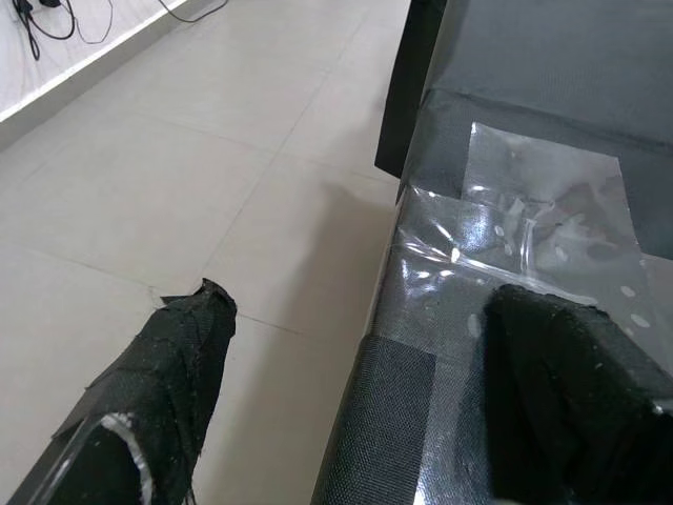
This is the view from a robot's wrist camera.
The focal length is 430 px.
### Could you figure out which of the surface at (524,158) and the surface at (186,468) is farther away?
The surface at (524,158)

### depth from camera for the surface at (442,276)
Approximately 13.2 centimeters

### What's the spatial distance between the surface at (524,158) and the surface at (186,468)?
Approximately 15.3 centimeters

